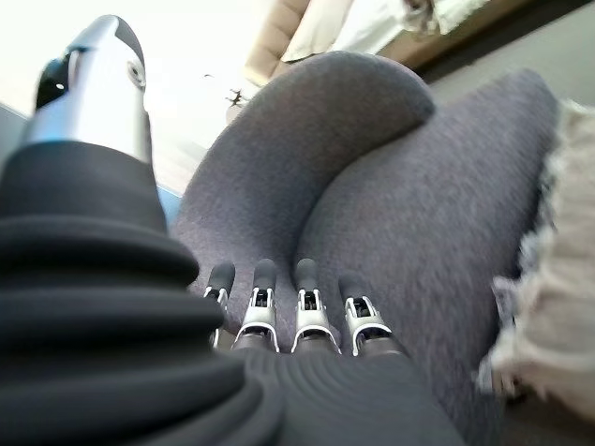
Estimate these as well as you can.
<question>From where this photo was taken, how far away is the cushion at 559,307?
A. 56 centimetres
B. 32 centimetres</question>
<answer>B. 32 centimetres</answer>
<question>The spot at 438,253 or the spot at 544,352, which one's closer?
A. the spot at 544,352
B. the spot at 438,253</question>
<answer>A. the spot at 544,352</answer>
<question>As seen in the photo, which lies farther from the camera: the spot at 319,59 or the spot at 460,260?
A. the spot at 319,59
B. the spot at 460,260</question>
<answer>A. the spot at 319,59</answer>
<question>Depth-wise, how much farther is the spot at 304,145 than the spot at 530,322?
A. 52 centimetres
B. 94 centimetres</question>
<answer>A. 52 centimetres</answer>
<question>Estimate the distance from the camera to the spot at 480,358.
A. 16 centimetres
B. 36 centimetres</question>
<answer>B. 36 centimetres</answer>
